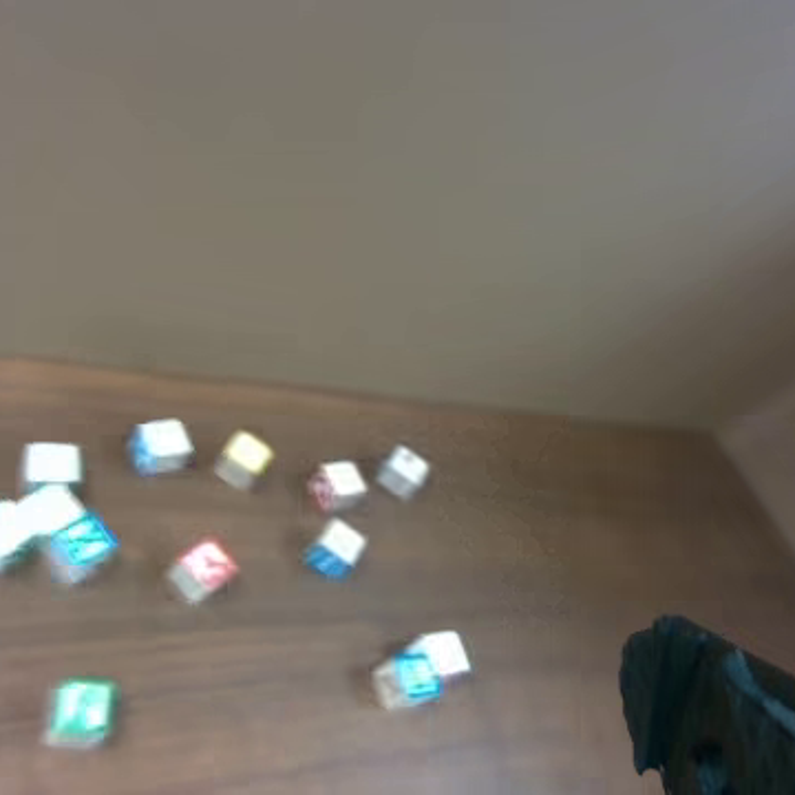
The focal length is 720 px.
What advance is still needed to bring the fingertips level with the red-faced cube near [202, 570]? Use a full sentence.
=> The forward distance from the fingertips along the tool axis to the red-faced cube near [202, 570] is 323 mm.
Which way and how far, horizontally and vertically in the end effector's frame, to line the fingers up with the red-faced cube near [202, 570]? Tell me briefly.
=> You'd move 67 mm left and 252 mm down.
